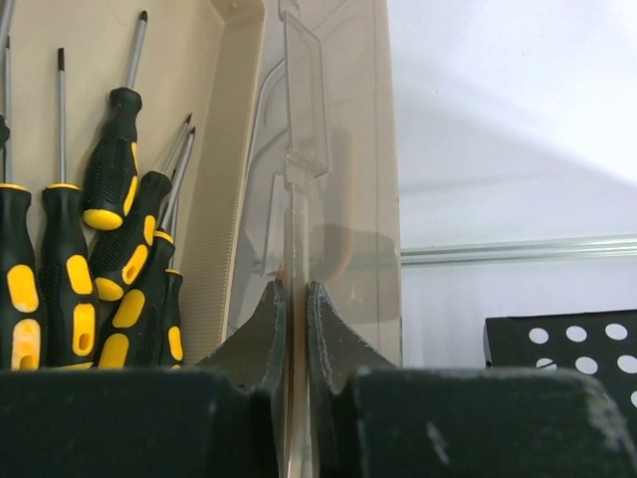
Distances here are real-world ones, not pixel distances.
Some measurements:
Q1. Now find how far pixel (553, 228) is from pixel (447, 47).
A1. About 41.7 cm

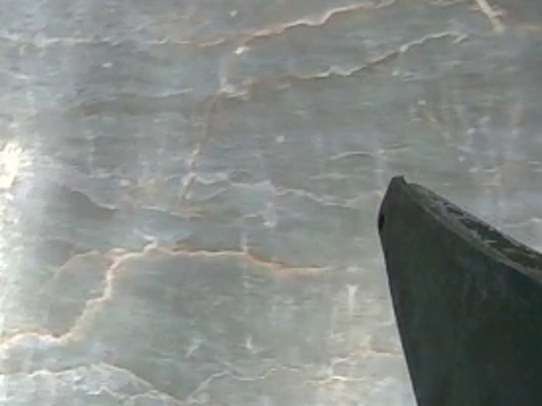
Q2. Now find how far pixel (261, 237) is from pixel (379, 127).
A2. About 6.2 cm

